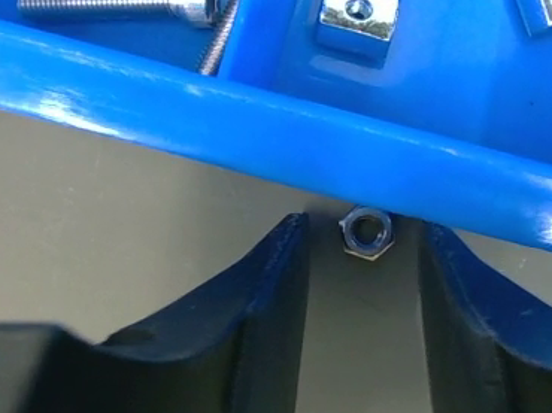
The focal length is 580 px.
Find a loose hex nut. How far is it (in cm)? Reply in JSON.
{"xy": [364, 234], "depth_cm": 15.2}
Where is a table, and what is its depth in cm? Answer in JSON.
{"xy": [23, 197], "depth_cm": 14.7}
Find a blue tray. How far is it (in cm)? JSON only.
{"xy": [470, 175], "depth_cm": 7.3}
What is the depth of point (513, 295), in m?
0.091
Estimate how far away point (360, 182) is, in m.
0.073
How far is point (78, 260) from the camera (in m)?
0.146
